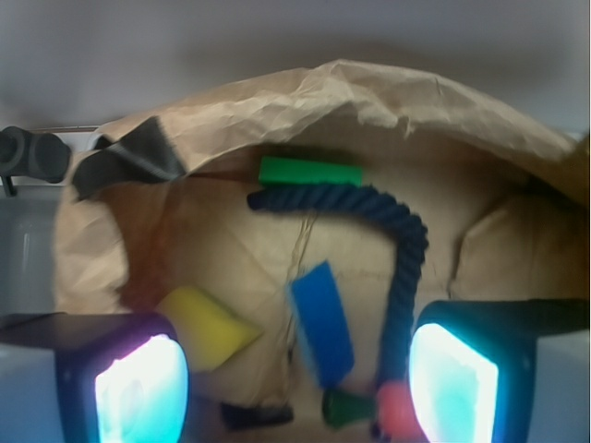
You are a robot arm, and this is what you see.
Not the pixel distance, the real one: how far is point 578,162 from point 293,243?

0.153 metres

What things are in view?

Crumpled brown paper, a green block, a dark blue ridged curved piece, a blue block, a yellow object, a green and a red object, some dark pieces, and two glowing gripper fingers.

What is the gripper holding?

Nothing, as far as can be seen

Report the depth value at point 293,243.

0.209 metres

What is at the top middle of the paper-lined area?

It is a green rectangular block.

